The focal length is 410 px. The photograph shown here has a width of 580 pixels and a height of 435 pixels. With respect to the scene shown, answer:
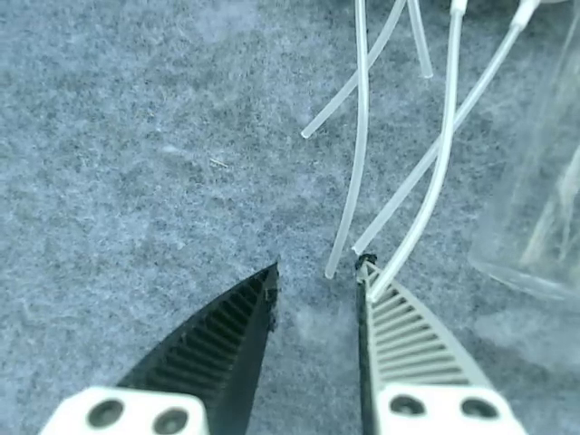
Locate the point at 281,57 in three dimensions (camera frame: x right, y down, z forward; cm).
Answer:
(-0.3, -5.3, 13.7)

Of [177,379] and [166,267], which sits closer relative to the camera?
[177,379]

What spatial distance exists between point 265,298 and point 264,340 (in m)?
0.013

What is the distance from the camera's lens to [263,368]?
0.436ft

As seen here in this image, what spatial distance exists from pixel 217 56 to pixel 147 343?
3.92 inches

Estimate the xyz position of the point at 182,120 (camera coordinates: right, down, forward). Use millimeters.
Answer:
(-37, -33, 140)

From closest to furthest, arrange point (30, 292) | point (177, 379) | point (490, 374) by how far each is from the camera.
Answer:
point (177, 379) → point (490, 374) → point (30, 292)

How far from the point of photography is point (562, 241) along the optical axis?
0.123 metres

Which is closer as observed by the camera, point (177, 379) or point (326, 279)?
point (177, 379)

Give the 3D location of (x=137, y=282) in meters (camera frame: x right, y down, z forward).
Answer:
(-0.052, 0.022, 0.139)

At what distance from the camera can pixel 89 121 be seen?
14.5cm

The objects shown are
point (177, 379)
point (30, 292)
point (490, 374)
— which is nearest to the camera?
point (177, 379)

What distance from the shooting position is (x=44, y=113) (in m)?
0.147

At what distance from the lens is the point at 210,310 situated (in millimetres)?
107

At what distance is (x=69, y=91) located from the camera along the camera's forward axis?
0.481 feet

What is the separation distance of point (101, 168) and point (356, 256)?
0.093 m

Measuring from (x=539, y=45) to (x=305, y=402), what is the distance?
0.134 metres

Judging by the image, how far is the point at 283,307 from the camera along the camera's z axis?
133 mm

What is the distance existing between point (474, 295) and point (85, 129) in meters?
0.141

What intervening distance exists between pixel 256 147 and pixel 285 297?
0.166 feet

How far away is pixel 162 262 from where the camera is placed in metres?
0.139

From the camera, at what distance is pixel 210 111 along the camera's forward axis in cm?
13.9
